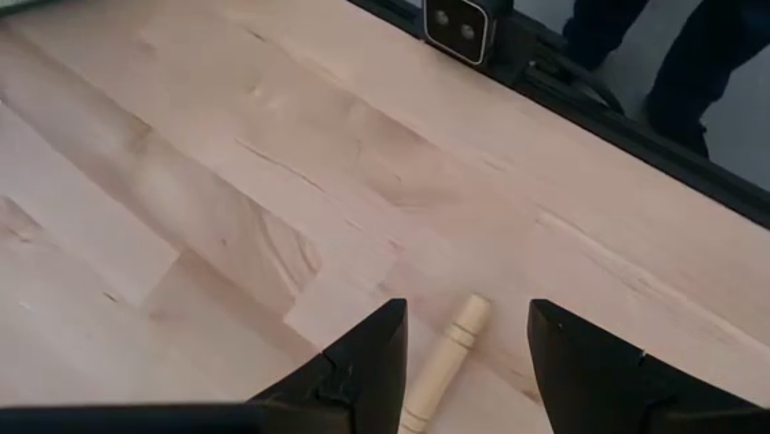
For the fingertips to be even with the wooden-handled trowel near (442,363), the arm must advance 3.7 inches.
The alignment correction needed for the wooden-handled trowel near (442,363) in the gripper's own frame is 0.2 inches to the left and 3.0 inches down.
